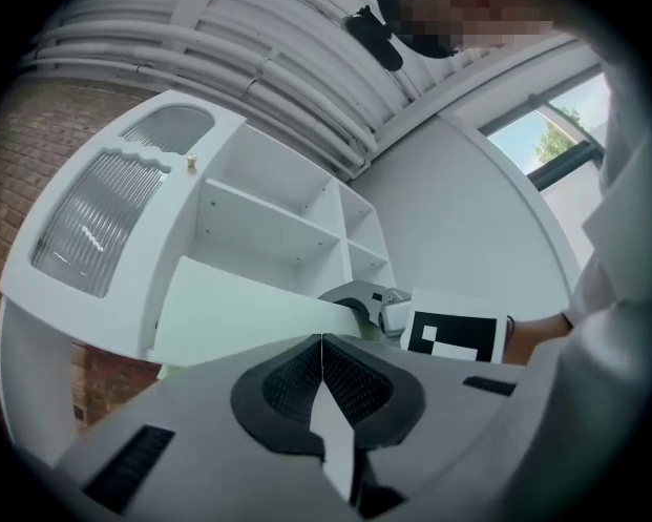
Q1. I'd like the distance from the camera to the slab seen at <238, 318>. I need it in inches. Digits only.
A1. 3

Q2. From this vantage point, how far off is the spot at pixel <336, 173>? I need it in inches. Digits only.
A2. 56

Q3. Find the depth of the spot at pixel <409, 273>. I need it in inches. Digits only.
A3. 36

Q4. Between the spot at pixel <387, 228> and the spot at pixel <205, 210>, which is further from where the shot was taken?
A4. spot at pixel <387, 228>

